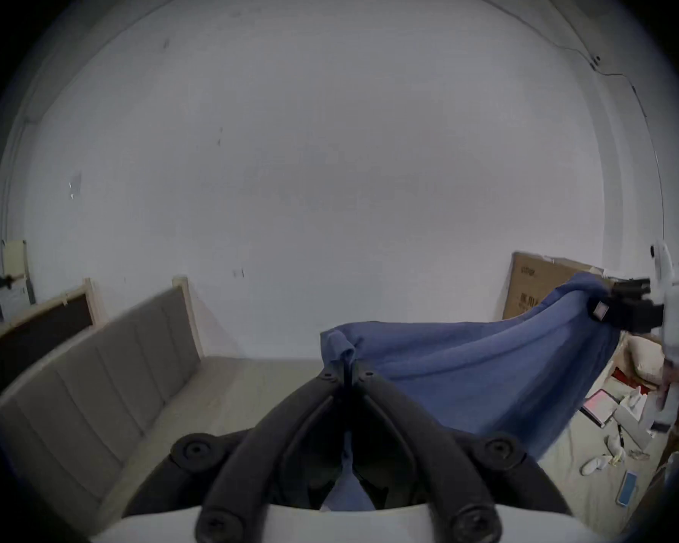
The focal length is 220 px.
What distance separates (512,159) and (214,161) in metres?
1.337

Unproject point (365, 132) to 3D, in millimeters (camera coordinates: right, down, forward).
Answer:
(95, -526, 710)

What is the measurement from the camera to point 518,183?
75.8cm

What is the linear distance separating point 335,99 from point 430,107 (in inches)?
15.59

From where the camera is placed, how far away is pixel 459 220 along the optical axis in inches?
31.36

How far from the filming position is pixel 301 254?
0.796 metres

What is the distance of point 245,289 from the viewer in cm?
81.3

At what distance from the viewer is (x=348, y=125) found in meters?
0.701

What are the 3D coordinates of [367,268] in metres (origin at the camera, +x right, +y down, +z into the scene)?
(0.108, -0.012, 0.819)

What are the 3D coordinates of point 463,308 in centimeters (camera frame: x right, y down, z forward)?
(57.2, 17.1, 88.4)

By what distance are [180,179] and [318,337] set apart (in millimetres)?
896

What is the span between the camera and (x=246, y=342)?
2.822ft

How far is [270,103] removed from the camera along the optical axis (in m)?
0.664

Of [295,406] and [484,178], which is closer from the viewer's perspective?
[295,406]

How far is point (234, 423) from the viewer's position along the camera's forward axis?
504 millimetres

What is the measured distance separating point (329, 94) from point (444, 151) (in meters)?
0.518

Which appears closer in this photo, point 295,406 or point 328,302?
point 295,406

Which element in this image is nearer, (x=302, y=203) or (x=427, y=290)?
(x=302, y=203)

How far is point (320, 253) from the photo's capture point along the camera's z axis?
0.799 m

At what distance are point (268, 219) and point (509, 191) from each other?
3.542ft

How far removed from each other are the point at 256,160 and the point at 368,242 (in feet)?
1.760
